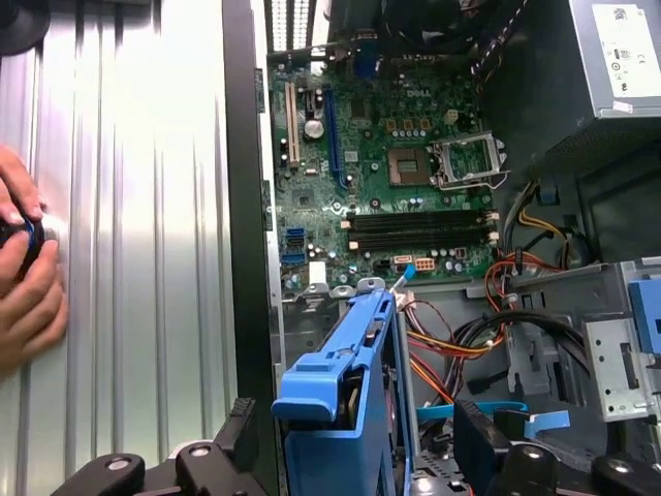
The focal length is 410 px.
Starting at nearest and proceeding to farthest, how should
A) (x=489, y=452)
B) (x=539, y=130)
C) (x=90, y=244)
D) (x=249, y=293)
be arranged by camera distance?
(x=489, y=452) → (x=249, y=293) → (x=539, y=130) → (x=90, y=244)

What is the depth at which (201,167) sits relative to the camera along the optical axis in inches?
16.57

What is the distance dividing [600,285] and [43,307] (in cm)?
44.8

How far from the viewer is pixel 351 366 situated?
13.3 cm

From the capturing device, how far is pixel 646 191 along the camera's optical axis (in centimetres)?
35.9

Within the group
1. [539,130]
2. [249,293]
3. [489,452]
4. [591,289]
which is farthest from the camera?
[539,130]

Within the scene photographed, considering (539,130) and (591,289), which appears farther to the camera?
(539,130)

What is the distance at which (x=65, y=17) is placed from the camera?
43.3cm

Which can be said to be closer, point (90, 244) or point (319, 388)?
point (319, 388)

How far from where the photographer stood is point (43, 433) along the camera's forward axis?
14.08 inches

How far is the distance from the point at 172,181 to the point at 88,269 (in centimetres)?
11.7

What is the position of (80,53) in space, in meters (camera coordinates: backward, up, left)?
(-0.428, 0.212, 0.266)

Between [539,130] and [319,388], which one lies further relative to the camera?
[539,130]

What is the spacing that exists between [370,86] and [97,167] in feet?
0.96

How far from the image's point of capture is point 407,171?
1.371 ft

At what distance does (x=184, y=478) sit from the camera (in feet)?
0.31

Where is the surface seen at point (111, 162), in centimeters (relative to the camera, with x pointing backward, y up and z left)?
(-41.0, 9.2, 22.2)

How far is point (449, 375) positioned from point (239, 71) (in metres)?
0.28

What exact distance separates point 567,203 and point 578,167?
0.06 meters

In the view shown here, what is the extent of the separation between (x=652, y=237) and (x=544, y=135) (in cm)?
13.2

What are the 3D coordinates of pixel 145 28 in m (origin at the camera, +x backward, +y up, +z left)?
(-0.441, 0.246, 0.202)

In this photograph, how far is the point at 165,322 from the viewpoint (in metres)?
0.39

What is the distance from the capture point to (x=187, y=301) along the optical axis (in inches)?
15.46
